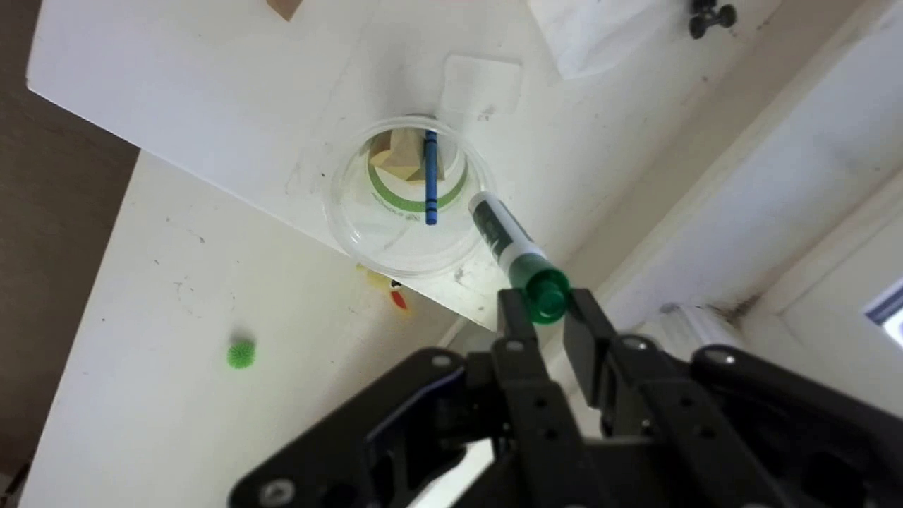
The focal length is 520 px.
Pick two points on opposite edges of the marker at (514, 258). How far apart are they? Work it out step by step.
True span ≈ 1.6 cm
Edge pixels: (500, 267), (535, 245)
Apparent span = √((535 − 500)² + (267 − 245)²) = 41 px
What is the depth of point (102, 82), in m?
0.358
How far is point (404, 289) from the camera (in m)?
0.681
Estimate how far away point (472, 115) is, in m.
0.376
